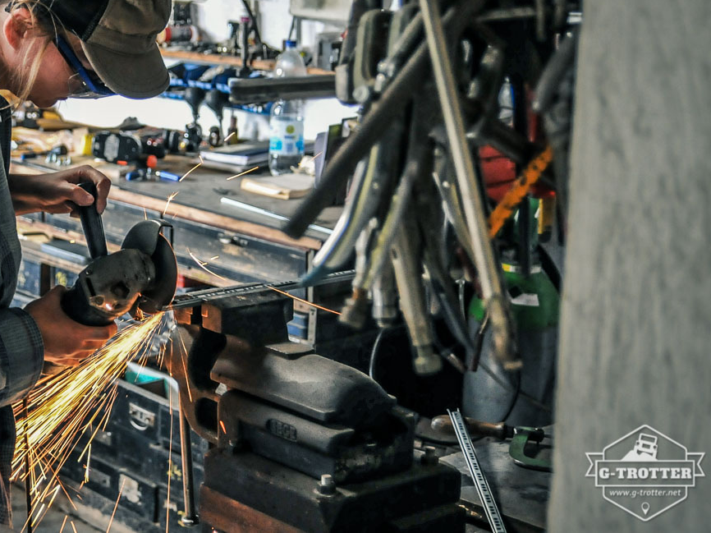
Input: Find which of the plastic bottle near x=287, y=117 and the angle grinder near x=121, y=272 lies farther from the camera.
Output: The plastic bottle
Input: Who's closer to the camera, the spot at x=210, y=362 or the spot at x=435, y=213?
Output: The spot at x=435, y=213
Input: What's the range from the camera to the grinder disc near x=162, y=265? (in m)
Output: About 2.05 meters
